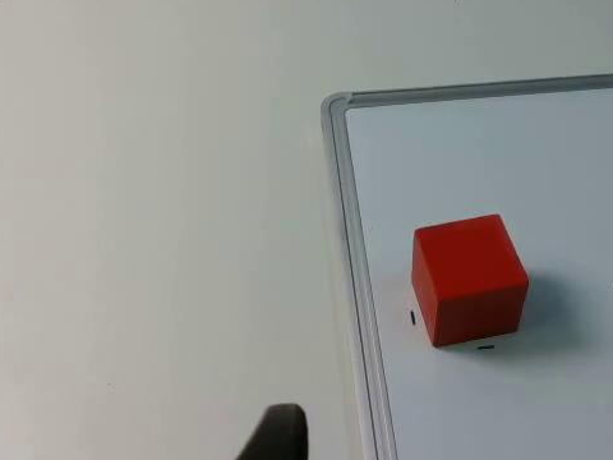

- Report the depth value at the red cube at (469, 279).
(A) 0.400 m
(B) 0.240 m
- A
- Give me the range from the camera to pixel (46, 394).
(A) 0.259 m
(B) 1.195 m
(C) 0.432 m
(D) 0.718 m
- C
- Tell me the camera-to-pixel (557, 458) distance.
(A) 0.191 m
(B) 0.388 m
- B
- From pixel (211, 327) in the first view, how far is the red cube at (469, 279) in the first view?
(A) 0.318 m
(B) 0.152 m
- B
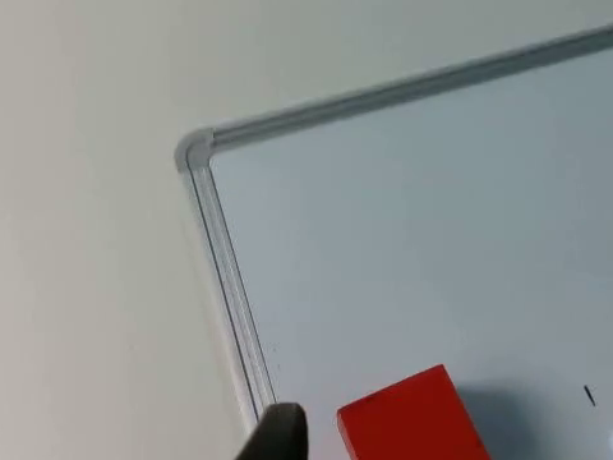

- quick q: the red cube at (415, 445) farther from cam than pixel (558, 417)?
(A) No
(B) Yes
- A
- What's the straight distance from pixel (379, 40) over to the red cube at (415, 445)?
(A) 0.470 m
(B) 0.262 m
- B
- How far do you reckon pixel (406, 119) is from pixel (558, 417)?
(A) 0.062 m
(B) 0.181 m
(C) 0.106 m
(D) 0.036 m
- B
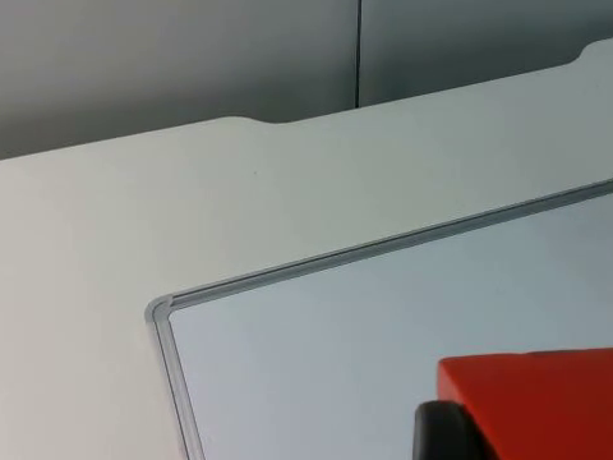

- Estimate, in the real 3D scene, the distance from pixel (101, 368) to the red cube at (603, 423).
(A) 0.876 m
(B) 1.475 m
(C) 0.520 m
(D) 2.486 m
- C
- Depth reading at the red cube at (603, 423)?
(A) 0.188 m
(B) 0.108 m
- B
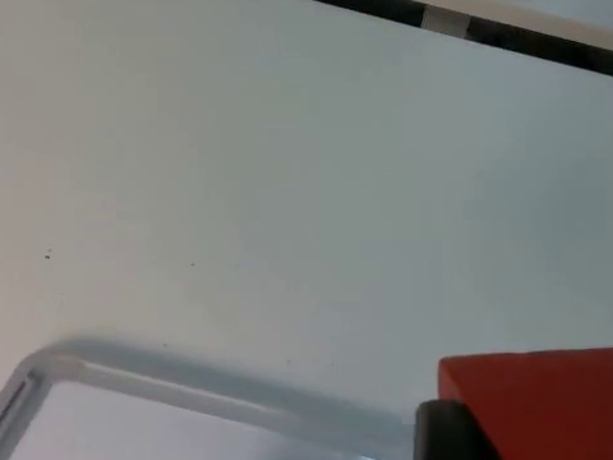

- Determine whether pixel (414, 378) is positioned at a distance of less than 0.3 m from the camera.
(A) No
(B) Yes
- A
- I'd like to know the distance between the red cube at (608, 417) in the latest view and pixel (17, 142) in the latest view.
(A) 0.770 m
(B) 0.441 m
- B
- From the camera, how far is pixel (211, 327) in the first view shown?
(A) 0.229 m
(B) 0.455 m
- B
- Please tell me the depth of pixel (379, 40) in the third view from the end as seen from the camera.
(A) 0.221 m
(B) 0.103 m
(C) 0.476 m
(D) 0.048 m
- C
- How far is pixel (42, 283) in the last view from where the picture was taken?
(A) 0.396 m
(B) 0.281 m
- A
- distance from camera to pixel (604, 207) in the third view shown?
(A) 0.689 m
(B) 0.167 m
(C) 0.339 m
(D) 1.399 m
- A
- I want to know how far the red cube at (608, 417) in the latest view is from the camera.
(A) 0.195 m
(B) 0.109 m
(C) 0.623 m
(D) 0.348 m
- B
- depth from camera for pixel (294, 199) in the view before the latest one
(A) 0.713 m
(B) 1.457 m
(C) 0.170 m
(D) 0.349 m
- A
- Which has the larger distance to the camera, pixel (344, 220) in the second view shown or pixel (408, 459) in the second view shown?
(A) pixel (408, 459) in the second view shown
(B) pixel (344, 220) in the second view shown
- B
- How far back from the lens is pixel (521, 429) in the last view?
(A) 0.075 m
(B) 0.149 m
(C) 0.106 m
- C
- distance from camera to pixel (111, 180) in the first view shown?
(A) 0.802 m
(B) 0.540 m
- B
